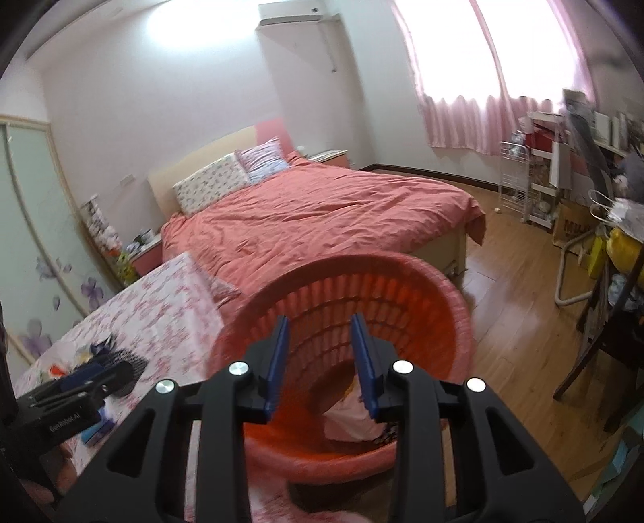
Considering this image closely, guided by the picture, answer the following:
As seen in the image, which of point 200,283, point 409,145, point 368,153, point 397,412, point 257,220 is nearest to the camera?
point 397,412

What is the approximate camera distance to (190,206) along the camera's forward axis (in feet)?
6.437

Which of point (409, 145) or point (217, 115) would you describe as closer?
point (217, 115)

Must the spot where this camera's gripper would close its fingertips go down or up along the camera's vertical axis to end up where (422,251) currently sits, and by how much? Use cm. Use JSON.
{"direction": "up", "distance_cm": 8.3}

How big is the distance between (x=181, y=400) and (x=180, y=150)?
2.628 m

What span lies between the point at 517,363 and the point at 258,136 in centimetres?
271.2

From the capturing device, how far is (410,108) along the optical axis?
7.090 feet

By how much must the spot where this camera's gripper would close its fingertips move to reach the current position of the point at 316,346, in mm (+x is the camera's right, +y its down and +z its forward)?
(-8, 105, 273)

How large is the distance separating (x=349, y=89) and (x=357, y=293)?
3186 mm

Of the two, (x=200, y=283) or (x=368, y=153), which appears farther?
(x=368, y=153)

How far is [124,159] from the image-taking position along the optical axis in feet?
5.602

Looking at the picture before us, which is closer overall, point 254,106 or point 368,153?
point 254,106

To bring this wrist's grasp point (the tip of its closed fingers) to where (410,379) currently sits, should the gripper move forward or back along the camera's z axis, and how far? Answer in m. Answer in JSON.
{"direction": "back", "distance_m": 0.058}

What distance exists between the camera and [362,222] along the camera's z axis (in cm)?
92.9

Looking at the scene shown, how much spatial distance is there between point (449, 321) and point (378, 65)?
3039mm

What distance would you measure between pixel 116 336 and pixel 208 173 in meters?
2.068

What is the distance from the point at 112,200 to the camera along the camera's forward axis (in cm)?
177.5

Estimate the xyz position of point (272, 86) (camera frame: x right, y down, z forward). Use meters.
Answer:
(-0.526, -1.936, 2.173)

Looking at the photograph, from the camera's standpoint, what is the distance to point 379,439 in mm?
295

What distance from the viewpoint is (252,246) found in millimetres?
1069

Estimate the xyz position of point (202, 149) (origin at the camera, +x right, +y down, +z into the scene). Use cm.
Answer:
(-115.3, -110.1, 203.4)

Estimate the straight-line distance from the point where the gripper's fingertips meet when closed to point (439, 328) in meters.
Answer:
0.182

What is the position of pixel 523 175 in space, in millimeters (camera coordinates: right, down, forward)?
(1673, -720, 1432)

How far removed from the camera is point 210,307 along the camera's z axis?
1.351ft

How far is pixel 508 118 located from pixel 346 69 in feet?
6.972

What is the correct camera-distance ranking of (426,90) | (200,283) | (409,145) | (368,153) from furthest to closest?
(368,153) → (409,145) → (426,90) → (200,283)

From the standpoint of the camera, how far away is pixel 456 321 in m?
0.200
